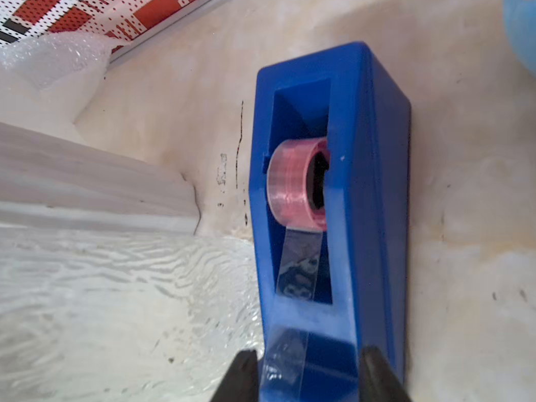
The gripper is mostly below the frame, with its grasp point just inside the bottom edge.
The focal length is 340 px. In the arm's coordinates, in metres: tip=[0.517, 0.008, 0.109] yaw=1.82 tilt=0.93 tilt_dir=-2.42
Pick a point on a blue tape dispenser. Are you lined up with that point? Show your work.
Blue tape dispenser: at (329, 157)
Where the gripper would land, going straight down: (384, 356)
Gap right in the image ≈ -0.002 m
Gap up in the image ≈ 0.071 m
Image right, in the arm's axes = (cos(yaw), sin(yaw)) = (cos(1.82), sin(1.82)) = (-0.247, 0.969)
Image up, in the arm's axes = (-sin(yaw), cos(yaw)) = (-0.969, -0.247)
Move = gap right × image right + gap up × image up = -0.002 × (-0.247, 0.969) + 0.071 × (-0.969, -0.247) = (-0.068, -0.019) m
New position = tip + move = (0.517, 0.008) + (-0.068, -0.019) = (0.449, -0.011) m
Distance to move = √((-0.068)² + (-0.019)²) = 0.071 m
Lined up (within 0.02 m)? 0.071 ≥ 0.02, so no
